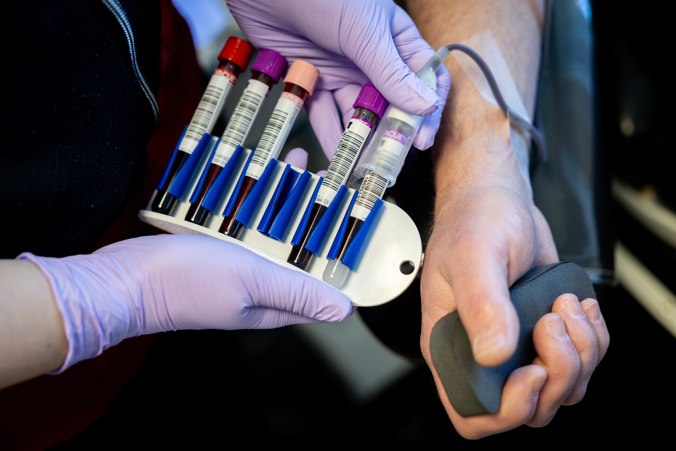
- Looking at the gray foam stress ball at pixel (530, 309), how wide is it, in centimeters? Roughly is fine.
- Around 4 cm across.
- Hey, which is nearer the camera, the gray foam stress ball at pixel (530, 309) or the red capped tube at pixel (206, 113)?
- The gray foam stress ball is nearer.
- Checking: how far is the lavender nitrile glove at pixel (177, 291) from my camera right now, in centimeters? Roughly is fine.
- Roughly 23 cm.
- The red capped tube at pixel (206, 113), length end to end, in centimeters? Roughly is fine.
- 12 cm end to end.
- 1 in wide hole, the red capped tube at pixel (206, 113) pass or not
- yes
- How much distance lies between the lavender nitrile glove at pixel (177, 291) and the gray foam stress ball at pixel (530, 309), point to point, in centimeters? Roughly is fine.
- approx 19 cm
